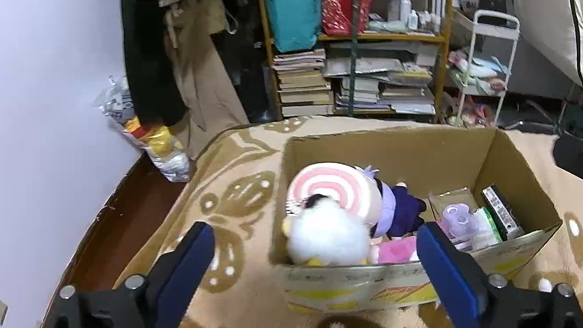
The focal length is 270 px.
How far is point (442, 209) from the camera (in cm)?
31.2
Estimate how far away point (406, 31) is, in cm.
90.9
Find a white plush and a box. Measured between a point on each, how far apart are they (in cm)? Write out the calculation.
White plush: pixel (328, 235), depth: about 17.4 cm
Box: pixel (437, 160), depth: about 28.7 cm
Gap across the image: about 13.9 cm
Depth gap = 28.7 - 17.4 = 11.3 cm
Distance = sqrt(gap across the image^2 + depth gap^2) = sqrt(13.9^2 + 11.3^2) = 17.9 cm
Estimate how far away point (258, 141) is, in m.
0.484
